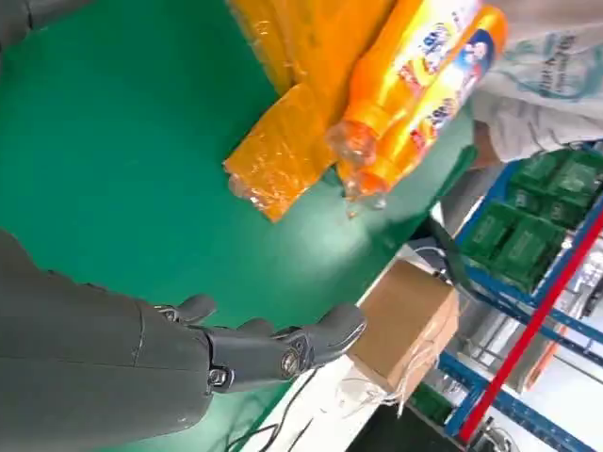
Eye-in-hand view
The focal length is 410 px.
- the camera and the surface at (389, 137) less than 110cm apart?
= Yes
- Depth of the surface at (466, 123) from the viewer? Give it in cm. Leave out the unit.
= 76.2
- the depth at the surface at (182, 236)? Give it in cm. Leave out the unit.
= 41.0
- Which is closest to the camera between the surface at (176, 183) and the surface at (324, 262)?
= surface at (176, 183)
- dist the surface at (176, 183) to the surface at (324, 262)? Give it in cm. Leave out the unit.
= 31.1
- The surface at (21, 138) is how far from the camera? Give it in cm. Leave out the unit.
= 26.4
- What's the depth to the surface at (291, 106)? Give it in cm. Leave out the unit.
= 42.9
